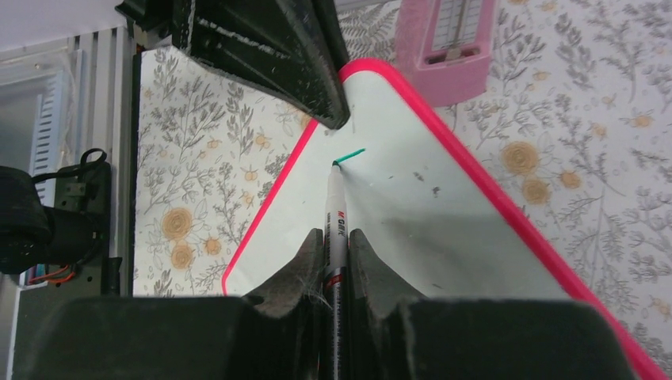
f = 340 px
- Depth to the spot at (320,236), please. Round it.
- ~13 centimetres
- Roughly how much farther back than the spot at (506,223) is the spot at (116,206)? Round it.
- ~29 centimetres
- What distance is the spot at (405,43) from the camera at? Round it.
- ~38 centimetres
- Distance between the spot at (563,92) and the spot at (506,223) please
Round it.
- ~35 centimetres
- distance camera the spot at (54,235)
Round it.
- ~35 centimetres
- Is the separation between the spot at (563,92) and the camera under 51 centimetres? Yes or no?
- Yes
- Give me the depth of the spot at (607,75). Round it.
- ~39 centimetres
